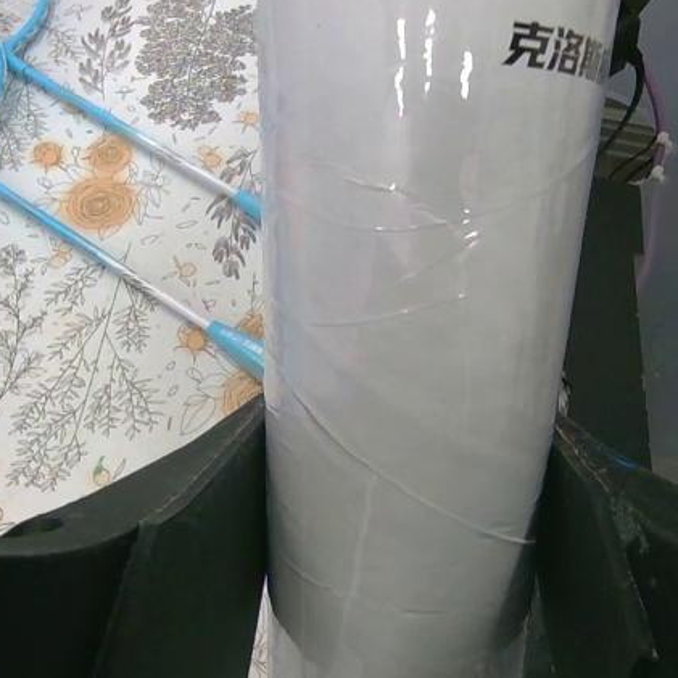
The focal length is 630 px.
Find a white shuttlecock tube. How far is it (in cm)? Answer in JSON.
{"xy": [432, 70], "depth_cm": 8.1}
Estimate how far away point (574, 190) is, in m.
0.094
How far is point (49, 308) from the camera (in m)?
0.364
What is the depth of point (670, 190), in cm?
47.7
